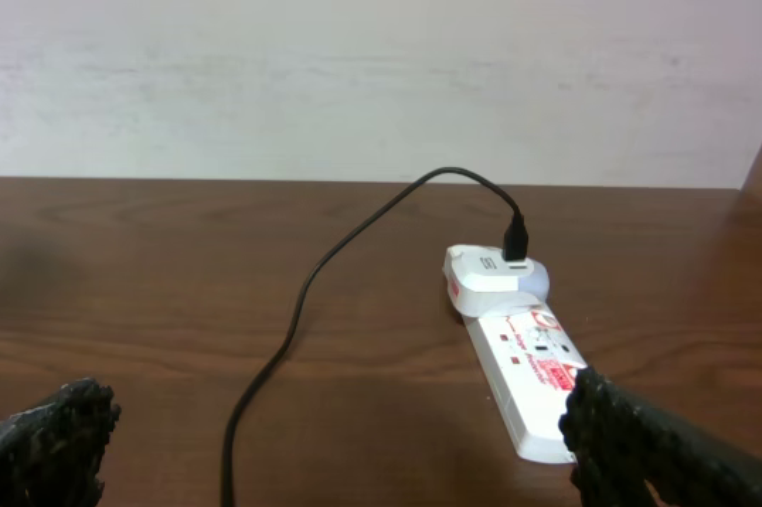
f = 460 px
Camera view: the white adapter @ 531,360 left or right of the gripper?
I'd say right.
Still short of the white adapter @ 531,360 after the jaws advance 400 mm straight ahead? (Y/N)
N
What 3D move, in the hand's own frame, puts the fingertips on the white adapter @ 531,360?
Go 129 mm right, 112 mm down and 166 mm forward.
